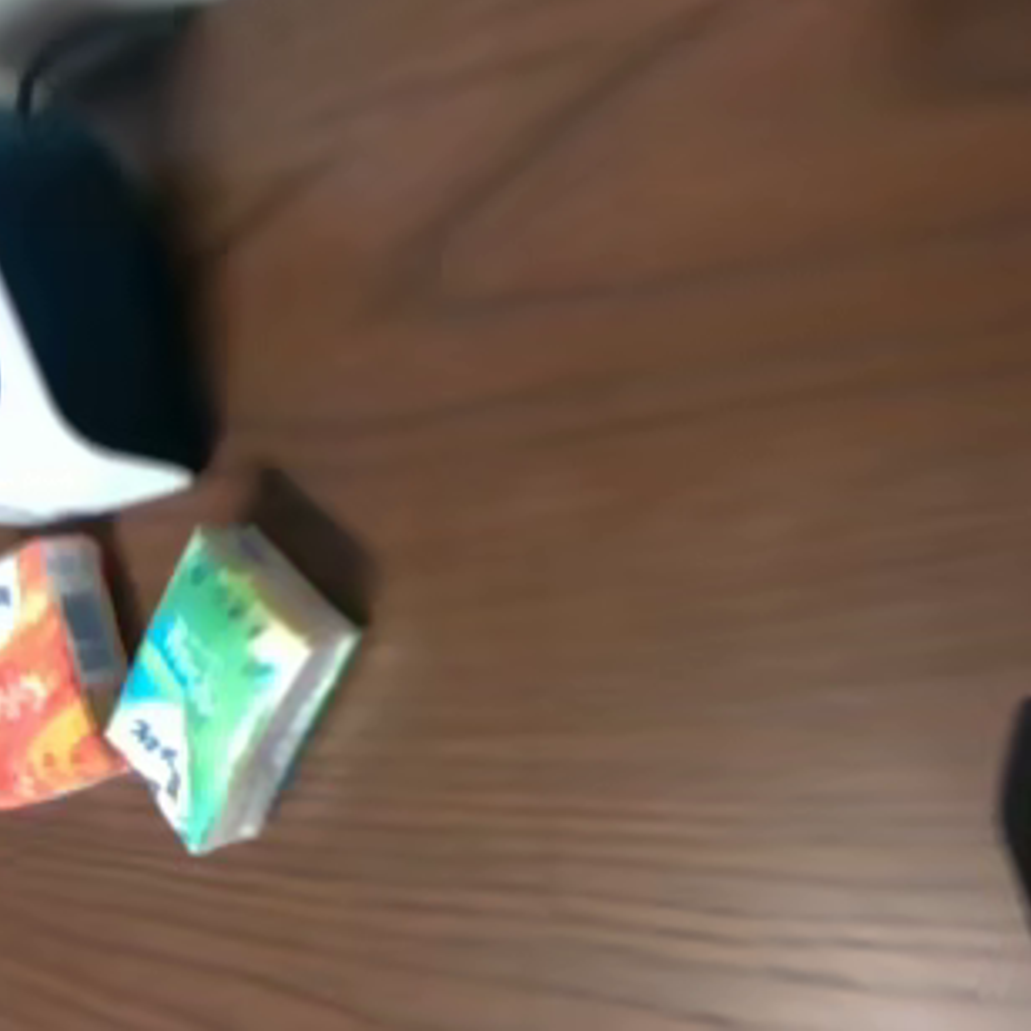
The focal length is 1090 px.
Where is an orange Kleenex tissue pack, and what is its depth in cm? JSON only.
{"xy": [35, 644], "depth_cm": 33.2}
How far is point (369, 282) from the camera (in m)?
0.296
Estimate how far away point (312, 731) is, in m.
0.304
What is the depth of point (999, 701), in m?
0.208
